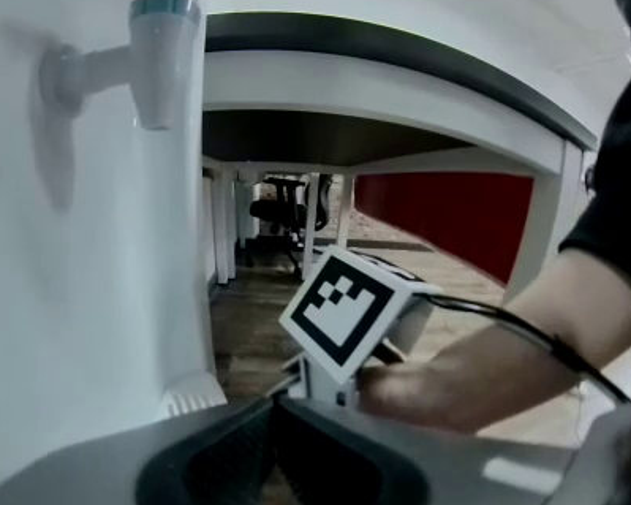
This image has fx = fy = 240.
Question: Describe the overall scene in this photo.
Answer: The view is from low down, looking under a white-framed table with a dark top, with a wooden-looking floor and an office chair in the background. A person's bare forearm reaches in from the right near a device carrying a black-and-white marker. A smooth white surface with a pale fitting fills the left side, and dark gripper fingers show at the bottom.

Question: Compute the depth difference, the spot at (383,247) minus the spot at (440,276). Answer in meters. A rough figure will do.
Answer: 0.59 meters

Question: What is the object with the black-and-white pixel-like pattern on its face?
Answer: It is a fiducial marker, printed on a white block-like mount.

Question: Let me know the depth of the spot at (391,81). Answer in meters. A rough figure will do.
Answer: 0.20 meters

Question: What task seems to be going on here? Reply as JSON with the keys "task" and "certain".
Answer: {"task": "a person is handling a device with a marker mounted on it, next to a white surface", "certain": false}

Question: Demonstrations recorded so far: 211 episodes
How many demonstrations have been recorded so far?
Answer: 211 episodes

